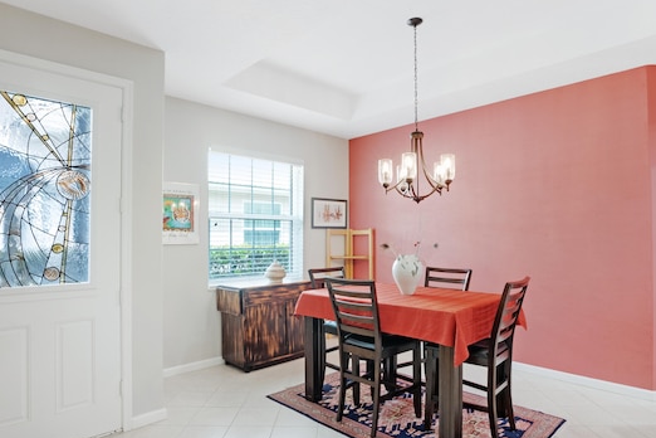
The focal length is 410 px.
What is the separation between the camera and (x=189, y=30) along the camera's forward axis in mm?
2726

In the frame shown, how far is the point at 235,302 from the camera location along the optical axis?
3929 millimetres

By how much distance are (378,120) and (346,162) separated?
0.98 m

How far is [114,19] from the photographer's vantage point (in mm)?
2554

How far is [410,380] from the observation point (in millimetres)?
3356

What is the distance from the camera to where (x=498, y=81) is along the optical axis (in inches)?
141

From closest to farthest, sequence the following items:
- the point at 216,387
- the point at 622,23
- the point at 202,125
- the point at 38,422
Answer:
1. the point at 38,422
2. the point at 622,23
3. the point at 216,387
4. the point at 202,125

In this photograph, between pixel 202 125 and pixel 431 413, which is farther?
pixel 202 125

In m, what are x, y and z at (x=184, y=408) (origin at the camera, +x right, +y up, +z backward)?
(-1.08, -1.43, -3.07)

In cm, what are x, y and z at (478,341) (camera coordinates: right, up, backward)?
(96, -78, -258)

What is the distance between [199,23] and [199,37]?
0.19 metres

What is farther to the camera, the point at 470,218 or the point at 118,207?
the point at 470,218

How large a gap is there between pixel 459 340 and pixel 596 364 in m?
1.98

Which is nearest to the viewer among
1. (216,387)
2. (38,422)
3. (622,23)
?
(38,422)

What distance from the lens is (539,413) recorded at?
291 centimetres

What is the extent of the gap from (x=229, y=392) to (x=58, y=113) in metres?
2.39

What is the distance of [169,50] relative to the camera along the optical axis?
3.00 m

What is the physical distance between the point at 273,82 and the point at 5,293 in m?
2.78

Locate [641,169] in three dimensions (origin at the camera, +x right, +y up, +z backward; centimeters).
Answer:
(248, 39, -323)

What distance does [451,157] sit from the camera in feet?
10.0

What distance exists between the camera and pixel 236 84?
3.75 meters

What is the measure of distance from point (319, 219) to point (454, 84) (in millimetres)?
2233
